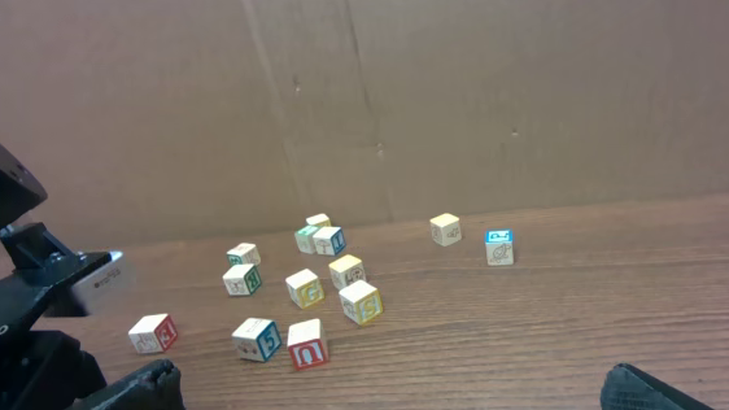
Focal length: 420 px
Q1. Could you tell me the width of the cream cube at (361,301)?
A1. 4.2 cm.

